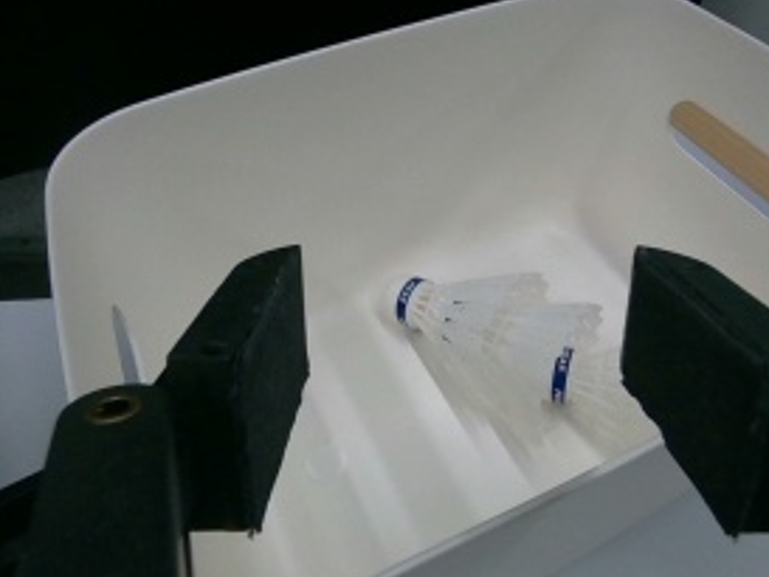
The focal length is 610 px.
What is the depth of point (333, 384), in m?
0.302
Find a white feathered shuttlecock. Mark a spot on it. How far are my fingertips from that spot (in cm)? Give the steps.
Where the fingertips would meet: pixel (461, 288), depth: about 11.2 cm
White feathered shuttlecock: pixel (516, 358), depth: about 26.8 cm
Forward = object depth - fingertip depth = 26.8 - 11.2 = 15.6 cm
Right of the fingertips: about 3.7 cm
Down from the fingertips: about 4.0 cm
Distance = sqrt(forward^2 + right^2 + down^2) = sqrt(15.6^2 + 3.7^2 + 4.0^2) = 16.5 cm
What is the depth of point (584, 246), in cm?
35.6
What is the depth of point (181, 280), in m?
0.261
